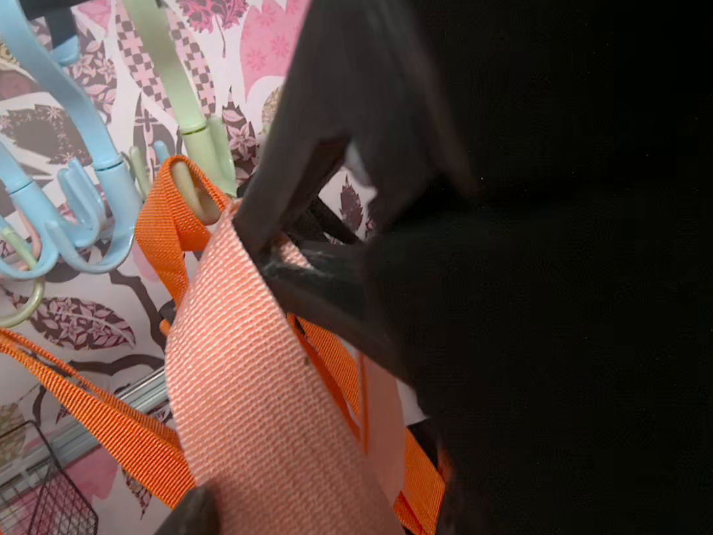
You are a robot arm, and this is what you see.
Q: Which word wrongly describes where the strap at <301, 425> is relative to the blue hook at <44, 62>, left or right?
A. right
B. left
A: B
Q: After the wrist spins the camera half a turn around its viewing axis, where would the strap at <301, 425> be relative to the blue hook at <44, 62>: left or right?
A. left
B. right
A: A
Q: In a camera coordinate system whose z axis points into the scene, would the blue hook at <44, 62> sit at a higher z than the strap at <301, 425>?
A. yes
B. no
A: A
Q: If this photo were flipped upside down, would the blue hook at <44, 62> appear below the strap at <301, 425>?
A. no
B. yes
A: B
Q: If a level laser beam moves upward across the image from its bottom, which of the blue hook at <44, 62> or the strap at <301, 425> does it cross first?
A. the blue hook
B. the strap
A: B
